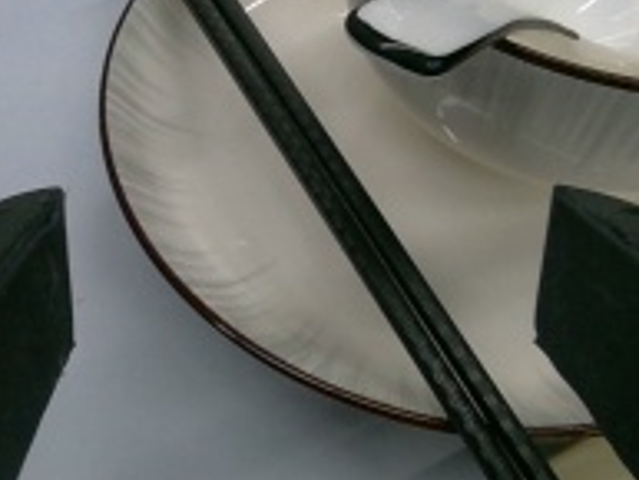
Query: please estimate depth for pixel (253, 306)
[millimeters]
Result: It's about 162 millimetres away.
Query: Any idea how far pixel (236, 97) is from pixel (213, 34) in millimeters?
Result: About 29 millimetres, straight-line.
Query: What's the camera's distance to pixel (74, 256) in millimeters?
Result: 184 millimetres or so.
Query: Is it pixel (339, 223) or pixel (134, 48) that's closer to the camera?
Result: Pixel (339, 223), I think.
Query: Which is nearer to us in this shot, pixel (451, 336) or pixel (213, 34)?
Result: Going with pixel (451, 336).
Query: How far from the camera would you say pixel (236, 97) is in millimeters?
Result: Somewhere near 201 millimetres.
